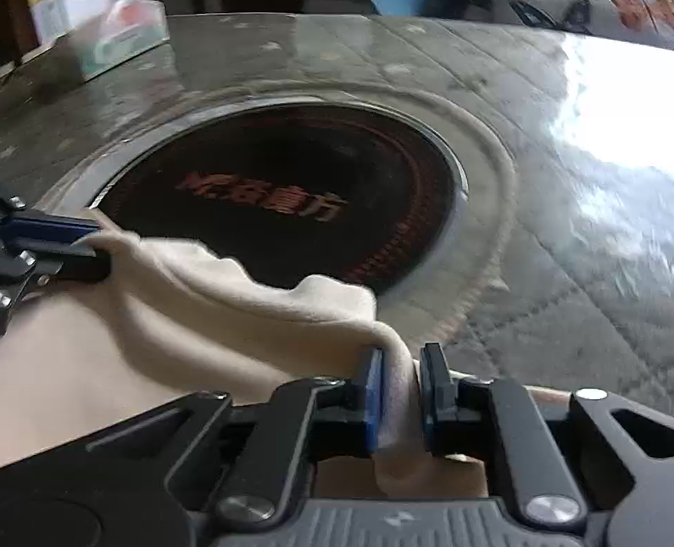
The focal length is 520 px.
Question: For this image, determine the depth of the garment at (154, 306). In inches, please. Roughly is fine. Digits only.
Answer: 8

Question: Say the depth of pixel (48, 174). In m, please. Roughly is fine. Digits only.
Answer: 0.35

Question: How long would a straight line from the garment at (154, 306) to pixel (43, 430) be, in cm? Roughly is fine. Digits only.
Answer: 7

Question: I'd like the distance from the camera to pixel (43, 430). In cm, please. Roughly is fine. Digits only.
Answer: 16

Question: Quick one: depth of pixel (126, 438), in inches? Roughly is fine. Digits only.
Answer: 3

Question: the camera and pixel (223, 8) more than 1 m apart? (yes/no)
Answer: Yes.

